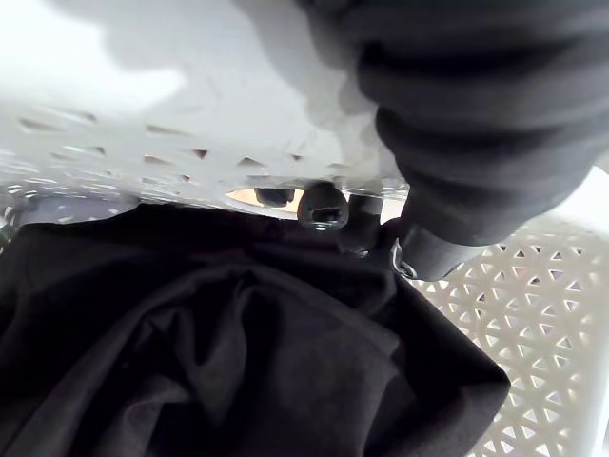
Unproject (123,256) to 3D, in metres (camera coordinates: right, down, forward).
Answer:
(-0.090, 0.010, 0.137)

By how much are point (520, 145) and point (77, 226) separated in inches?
7.43

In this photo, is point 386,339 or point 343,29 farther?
point 386,339

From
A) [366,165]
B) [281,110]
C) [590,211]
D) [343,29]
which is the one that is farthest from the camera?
[590,211]

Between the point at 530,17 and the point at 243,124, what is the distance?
0.179 feet

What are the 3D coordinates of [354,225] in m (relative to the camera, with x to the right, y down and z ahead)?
(0.019, -0.004, 0.125)

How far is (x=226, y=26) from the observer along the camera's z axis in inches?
1.54

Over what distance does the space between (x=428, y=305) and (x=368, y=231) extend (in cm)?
5.9

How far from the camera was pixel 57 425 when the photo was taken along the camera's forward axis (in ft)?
0.292

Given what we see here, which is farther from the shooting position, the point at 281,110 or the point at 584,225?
the point at 584,225

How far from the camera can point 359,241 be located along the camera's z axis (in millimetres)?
127

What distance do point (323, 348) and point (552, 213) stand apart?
4.52 inches

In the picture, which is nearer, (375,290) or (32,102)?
(32,102)

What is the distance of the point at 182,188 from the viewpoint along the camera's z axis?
0.121 m

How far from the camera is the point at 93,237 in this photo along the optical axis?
0.145 meters

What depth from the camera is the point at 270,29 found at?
39 mm

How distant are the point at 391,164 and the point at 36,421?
136 mm

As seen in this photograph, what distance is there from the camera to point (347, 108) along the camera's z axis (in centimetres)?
6.1

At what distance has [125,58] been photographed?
0.158 feet

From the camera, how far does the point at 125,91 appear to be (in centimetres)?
5.8

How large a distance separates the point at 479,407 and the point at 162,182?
0.163 meters

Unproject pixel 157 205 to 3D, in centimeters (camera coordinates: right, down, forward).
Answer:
(-8.4, -1.6, 15.6)

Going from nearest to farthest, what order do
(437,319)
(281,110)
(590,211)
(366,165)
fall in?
(281,110) → (366,165) → (590,211) → (437,319)
